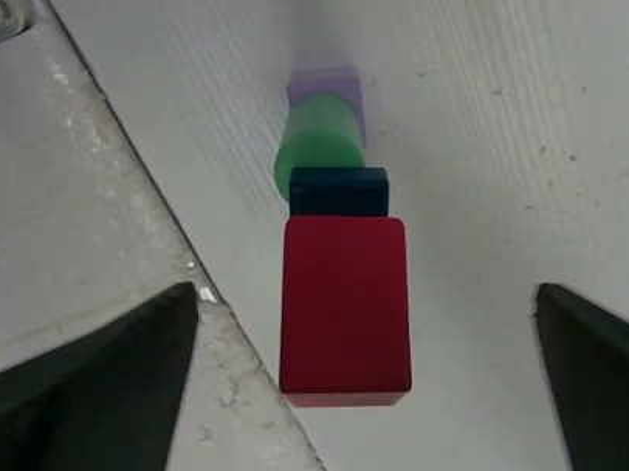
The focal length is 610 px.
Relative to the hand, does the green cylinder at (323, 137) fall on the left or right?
left
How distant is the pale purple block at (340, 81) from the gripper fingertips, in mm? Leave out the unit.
116
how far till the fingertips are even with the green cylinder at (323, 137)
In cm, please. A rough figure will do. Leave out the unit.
6
